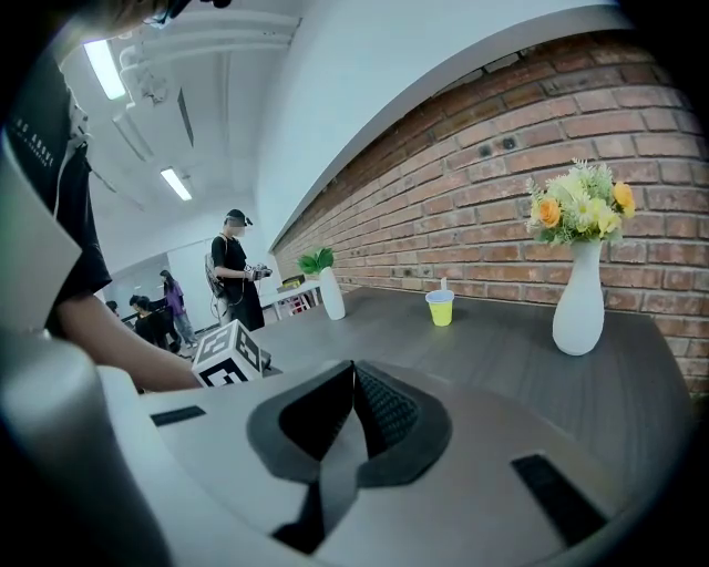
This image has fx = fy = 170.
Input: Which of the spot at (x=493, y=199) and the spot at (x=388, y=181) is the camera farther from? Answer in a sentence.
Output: Of the spot at (x=493, y=199) and the spot at (x=388, y=181), the one farther from the camera is the spot at (x=388, y=181).
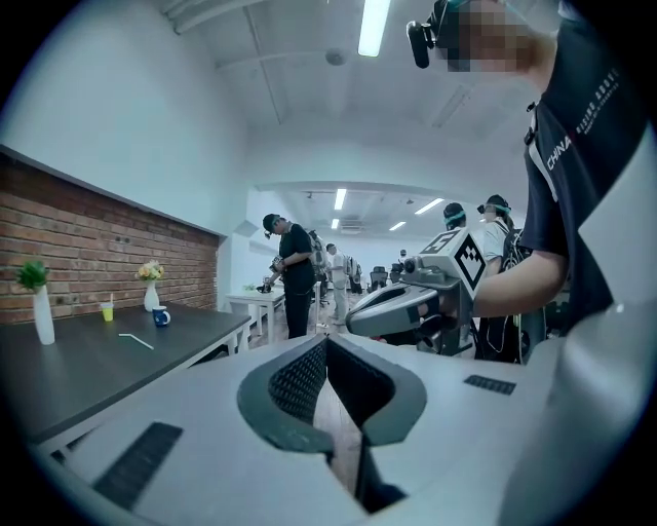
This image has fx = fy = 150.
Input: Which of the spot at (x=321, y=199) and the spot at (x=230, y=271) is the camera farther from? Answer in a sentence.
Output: Of the spot at (x=321, y=199) and the spot at (x=230, y=271), the one farther from the camera is the spot at (x=321, y=199).
